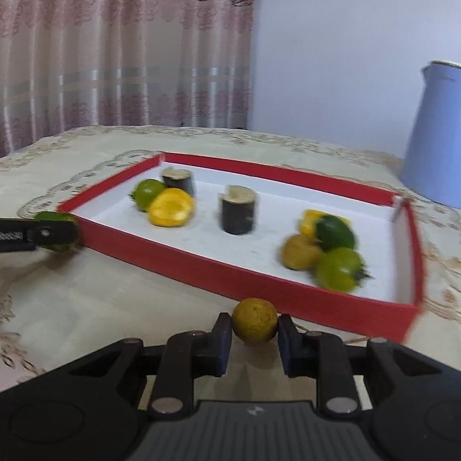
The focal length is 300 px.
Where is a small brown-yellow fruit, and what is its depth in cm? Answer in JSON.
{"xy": [254, 315], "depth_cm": 13.0}
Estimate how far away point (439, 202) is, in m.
0.410
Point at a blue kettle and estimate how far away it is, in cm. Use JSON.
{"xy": [446, 168], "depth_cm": 38.7}
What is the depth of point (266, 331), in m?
0.128
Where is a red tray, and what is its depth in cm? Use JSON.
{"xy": [384, 308], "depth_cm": 16.5}
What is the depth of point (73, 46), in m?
0.704
